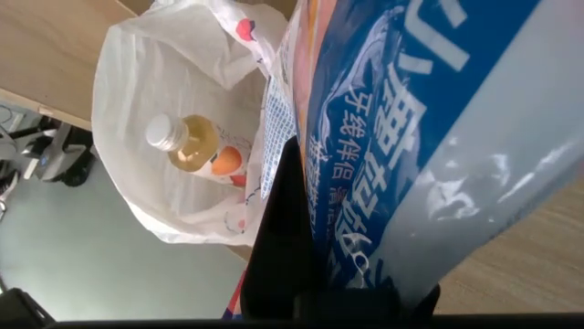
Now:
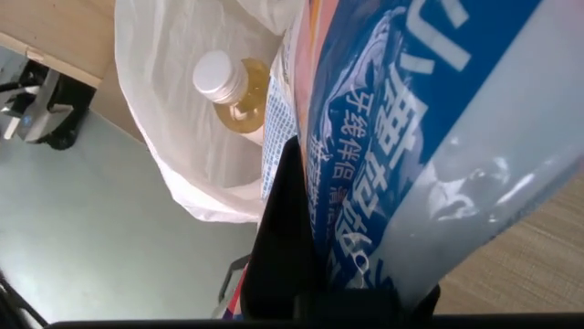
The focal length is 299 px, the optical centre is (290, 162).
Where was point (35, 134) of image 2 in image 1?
[51, 173]
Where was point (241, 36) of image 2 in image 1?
[201, 91]
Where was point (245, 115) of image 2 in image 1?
[191, 157]
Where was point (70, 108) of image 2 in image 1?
[83, 147]
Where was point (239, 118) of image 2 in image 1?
[186, 160]
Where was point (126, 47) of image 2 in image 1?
[103, 111]
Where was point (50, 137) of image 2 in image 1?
[65, 175]
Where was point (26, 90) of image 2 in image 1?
[44, 133]
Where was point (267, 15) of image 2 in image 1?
[220, 75]
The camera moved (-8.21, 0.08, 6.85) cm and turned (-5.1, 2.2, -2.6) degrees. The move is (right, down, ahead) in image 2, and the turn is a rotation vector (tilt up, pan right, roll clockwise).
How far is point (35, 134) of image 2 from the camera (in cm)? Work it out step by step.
In image 1: (51, 173)
Lens distortion: small
With the camera's turn undone = (51, 173) rotated by (5.1, -2.2, 2.6) degrees = (31, 135)
Shift in x = 31 − 35 = -4 px, too small to triangulate
Estimated depth ≈ 162.3 cm
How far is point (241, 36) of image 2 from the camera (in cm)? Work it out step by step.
In image 1: (201, 91)
Lens distortion: small
With the camera's turn undone = (201, 91) rotated by (5.1, -2.2, 2.6) degrees = (190, 57)
Shift in x = 190 − 241 = -51 px
Pixels from centre = 190 − 290 = -100 px
Depth = (focal length × move right − pixels from centre × move ahead) / shift = (299 × (-8.21) − (-100) × 6.85) / (-51) = (-2454.79 − (-685)) / (-51) = -1769.79 / (-51) = 34.7 cm
